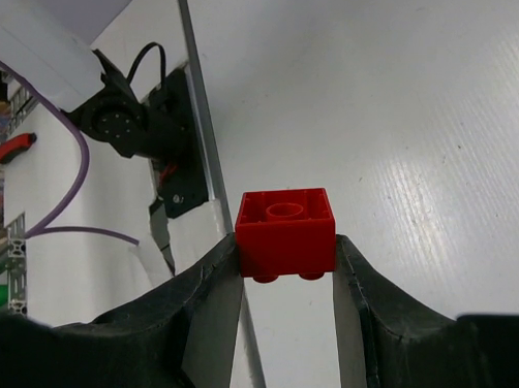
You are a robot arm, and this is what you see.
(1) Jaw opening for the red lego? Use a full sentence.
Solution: Width-wise, the red lego comes in at 3.2 cm.
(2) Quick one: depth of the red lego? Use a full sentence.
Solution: The estimated depth of the red lego from the camera is 12.8 cm.
